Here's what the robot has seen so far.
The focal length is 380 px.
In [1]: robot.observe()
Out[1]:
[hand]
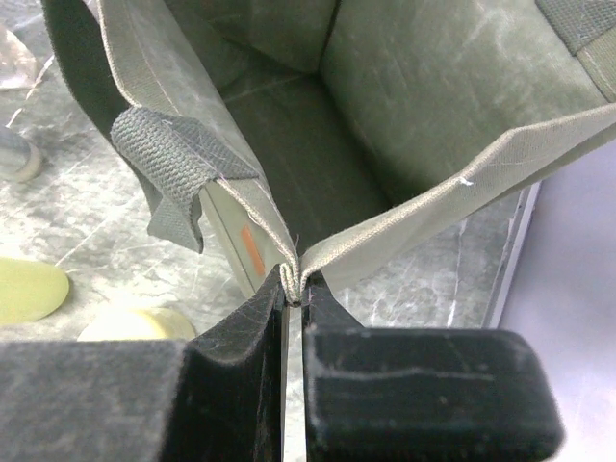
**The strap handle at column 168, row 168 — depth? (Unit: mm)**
126

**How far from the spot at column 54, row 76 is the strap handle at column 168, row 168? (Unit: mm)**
447

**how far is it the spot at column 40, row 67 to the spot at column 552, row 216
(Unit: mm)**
655

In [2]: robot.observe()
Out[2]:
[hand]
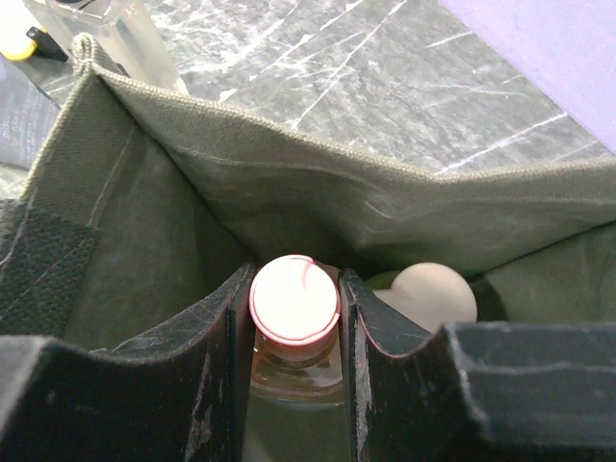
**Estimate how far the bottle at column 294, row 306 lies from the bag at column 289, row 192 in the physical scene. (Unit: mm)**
56

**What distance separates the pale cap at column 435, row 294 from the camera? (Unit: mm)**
199

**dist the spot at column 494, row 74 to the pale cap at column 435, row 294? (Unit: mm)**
362

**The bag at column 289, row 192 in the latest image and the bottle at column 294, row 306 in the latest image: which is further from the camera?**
bag

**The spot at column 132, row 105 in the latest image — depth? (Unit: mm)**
111

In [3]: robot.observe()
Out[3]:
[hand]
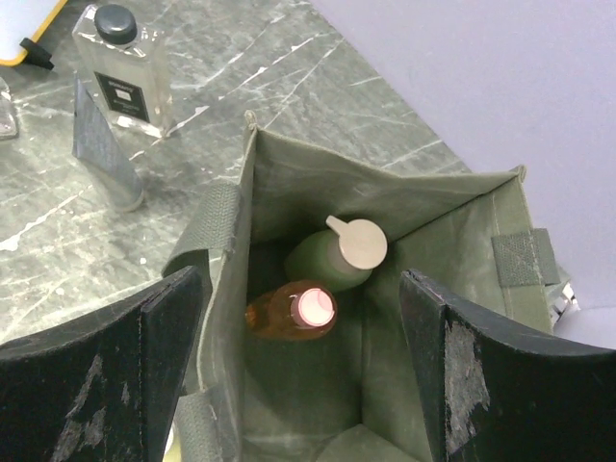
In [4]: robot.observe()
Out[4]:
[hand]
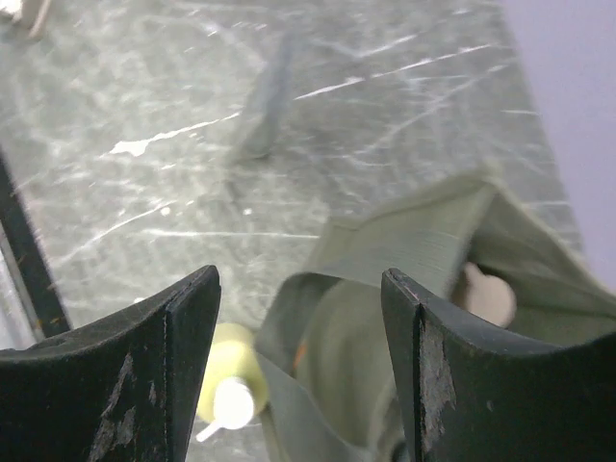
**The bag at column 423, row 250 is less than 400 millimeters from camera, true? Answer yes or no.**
yes

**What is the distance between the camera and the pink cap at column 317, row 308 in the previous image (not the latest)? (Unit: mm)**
305

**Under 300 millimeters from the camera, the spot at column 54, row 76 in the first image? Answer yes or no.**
no

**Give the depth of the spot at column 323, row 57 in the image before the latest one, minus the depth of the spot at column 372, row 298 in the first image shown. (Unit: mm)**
187

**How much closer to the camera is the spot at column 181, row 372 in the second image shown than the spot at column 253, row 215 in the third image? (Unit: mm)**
307

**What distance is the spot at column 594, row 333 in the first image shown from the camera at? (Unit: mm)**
347

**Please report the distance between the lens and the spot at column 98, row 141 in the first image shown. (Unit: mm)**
439

